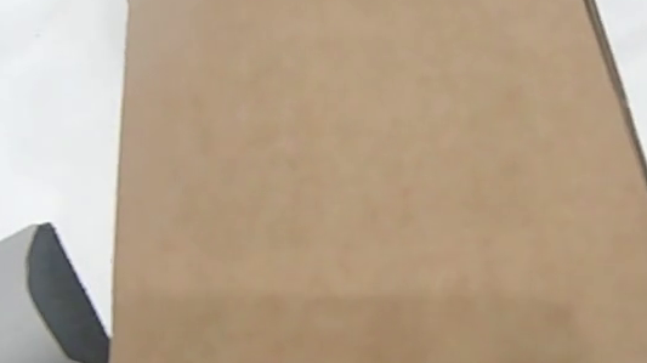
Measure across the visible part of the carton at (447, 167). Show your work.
True span ≈ 8.1 cm
Endpoints: (115, 253), (631, 120)
Span in the image = √((631 − 115)² + (253 − 120)²) = 533 px
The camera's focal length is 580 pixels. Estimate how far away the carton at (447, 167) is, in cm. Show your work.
Distance = focal length × true span ÷ span in the image = 580 × 8.1 ÷ 533 = 8.8 cm
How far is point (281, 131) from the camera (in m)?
0.090
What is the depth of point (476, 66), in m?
0.093
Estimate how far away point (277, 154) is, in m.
0.088
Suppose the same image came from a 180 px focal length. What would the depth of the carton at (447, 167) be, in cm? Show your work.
Distance = focal length × true span ÷ span in the image = 180 × 8.1 ÷ 533 = 2.7 cm
